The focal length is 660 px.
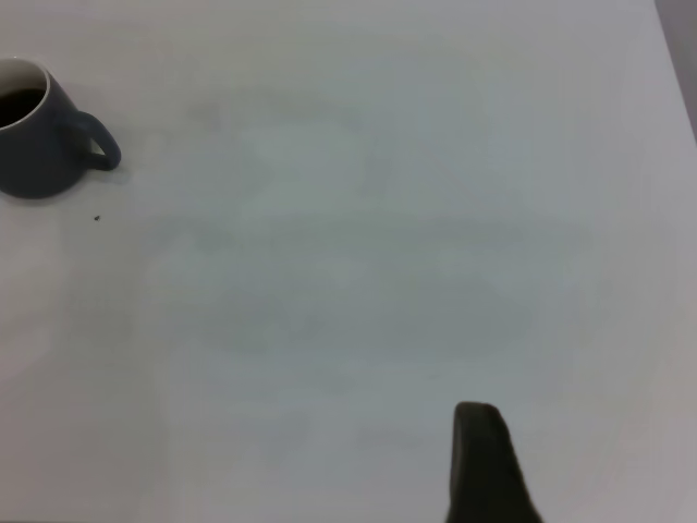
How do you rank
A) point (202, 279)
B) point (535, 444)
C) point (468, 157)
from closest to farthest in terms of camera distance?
point (535, 444), point (202, 279), point (468, 157)

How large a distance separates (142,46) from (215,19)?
0.078 metres

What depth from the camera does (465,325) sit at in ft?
1.679

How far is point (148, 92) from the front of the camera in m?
0.626

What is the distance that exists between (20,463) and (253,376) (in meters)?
0.168

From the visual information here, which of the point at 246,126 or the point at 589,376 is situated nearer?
the point at 589,376

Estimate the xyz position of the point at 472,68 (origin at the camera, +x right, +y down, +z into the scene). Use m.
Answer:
(0.125, -0.192, 0.643)

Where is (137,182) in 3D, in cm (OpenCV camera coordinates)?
(-17.7, -7.3, 57.6)

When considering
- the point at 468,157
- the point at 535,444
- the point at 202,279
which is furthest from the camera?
the point at 468,157

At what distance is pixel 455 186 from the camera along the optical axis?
575 mm

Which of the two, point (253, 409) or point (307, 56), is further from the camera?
point (307, 56)

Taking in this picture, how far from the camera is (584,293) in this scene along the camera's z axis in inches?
20.69

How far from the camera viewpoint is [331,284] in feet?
1.734

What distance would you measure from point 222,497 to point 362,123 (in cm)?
34.3

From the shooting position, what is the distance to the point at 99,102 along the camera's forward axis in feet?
2.029

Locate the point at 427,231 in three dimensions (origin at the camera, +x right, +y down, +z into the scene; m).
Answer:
(0.071, -0.030, 0.553)

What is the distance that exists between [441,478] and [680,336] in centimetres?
21.7

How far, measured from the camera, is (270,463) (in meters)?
0.461

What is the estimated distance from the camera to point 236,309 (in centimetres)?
51.8

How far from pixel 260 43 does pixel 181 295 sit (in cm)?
28.2

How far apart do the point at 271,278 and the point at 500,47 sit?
334mm

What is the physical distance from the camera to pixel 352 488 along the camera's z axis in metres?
0.452

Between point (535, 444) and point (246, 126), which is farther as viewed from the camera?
point (246, 126)
